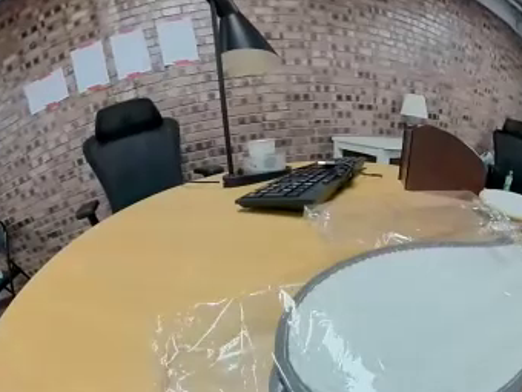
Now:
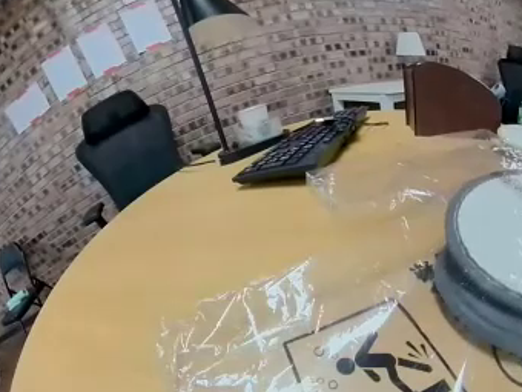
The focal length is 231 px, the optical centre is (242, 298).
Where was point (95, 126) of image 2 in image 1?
[107, 126]
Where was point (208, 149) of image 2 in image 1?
[210, 171]
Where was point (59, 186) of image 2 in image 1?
[57, 176]
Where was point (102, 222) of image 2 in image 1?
[94, 219]
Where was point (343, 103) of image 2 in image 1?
[342, 152]
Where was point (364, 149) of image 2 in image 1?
[357, 195]
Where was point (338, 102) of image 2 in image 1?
[338, 150]
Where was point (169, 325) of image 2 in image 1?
[162, 319]
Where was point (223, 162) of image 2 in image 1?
[226, 184]
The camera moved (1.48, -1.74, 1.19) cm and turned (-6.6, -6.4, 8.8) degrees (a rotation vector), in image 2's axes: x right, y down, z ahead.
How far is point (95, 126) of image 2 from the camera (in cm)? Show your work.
Match in image 1: (107, 126)
Lens distortion: too large to triangulate
Estimated depth ≈ 86.0 cm
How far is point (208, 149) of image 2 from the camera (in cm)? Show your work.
Match in image 1: (210, 171)
Lens distortion: too large to triangulate
Estimated depth ≈ 83.6 cm
